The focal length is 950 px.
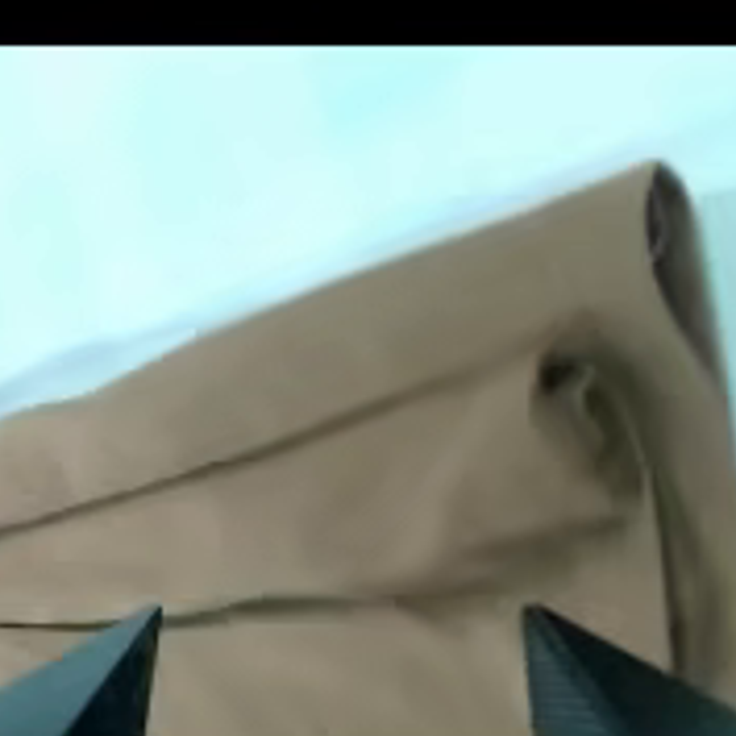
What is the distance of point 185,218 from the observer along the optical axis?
27.8 centimetres

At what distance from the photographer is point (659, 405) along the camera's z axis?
0.19 meters

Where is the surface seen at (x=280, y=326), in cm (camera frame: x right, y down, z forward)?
(-2.3, -1.1, 25.4)

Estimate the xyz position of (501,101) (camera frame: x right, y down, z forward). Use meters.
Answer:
(0.027, -0.054, 0.202)

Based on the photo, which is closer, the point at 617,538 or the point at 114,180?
the point at 617,538

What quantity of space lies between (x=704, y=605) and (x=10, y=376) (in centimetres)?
28.3

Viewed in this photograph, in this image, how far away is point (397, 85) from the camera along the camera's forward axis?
22.0cm

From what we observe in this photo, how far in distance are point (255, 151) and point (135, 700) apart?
5.70 inches

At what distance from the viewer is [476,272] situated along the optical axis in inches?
8.30

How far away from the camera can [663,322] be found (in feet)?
0.61

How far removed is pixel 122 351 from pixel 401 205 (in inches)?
5.29

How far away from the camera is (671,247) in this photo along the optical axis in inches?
7.21

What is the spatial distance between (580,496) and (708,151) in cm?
7.3

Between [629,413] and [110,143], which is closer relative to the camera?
[629,413]

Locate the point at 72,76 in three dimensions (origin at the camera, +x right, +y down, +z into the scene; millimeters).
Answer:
(-92, -91, 304)

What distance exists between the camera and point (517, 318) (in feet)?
0.67

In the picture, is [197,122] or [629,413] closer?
[629,413]

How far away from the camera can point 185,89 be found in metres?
0.27

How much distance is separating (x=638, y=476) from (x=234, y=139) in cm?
13.8

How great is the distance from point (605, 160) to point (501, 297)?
35mm

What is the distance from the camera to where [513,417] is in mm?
208
